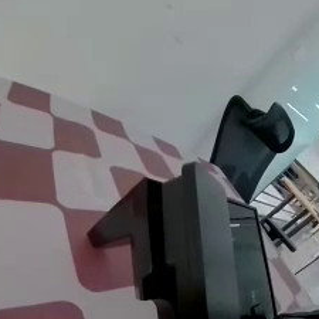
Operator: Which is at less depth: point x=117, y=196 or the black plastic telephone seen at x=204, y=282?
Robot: The black plastic telephone seen at x=204, y=282 is closer.
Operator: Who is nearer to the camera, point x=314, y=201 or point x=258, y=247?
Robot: Point x=258, y=247 is closest.
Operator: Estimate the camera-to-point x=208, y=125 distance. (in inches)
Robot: It's about 51.7 inches away.
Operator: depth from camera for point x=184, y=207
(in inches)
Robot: 3.9 inches.
